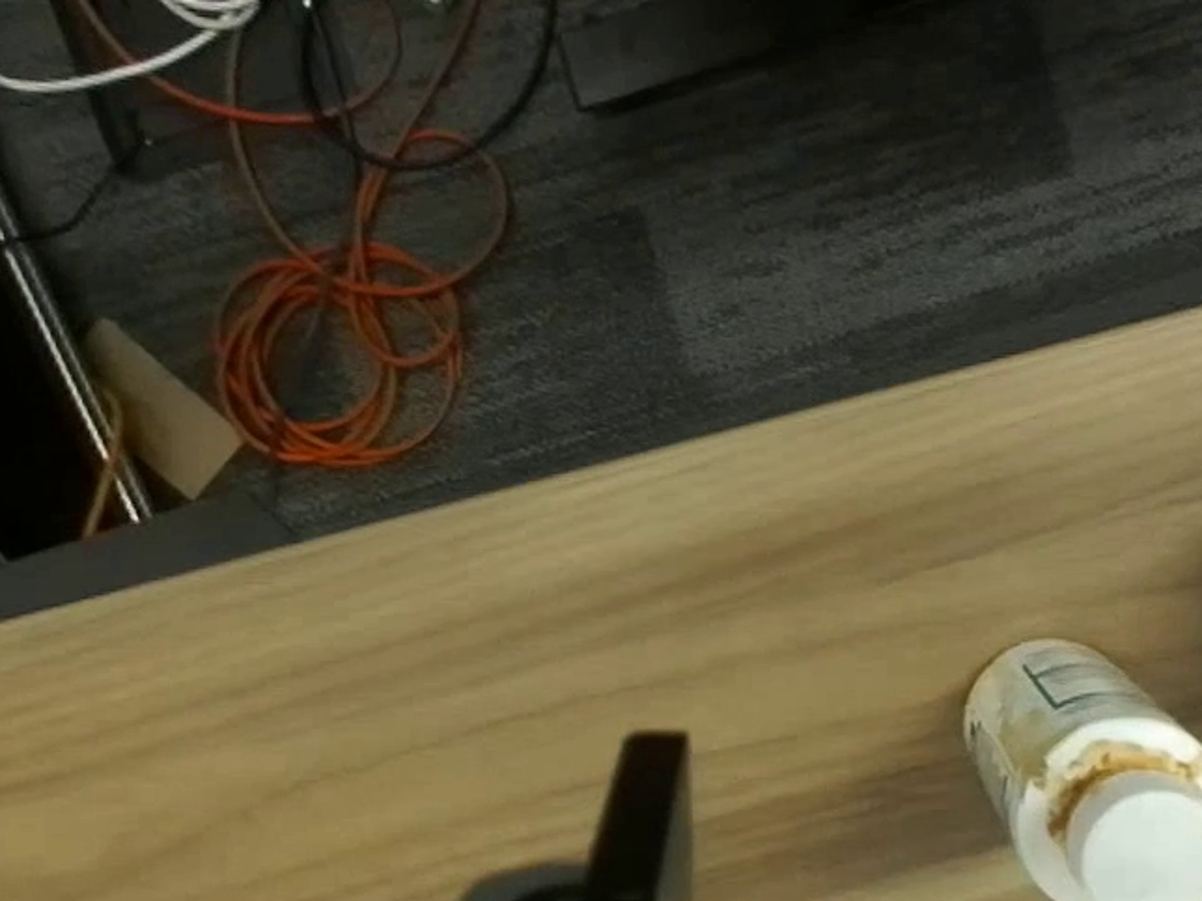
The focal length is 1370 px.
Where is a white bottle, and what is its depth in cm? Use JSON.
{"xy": [1107, 788], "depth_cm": 25.2}
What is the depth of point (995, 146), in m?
1.386
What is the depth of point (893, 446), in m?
0.329
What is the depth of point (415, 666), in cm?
33.7
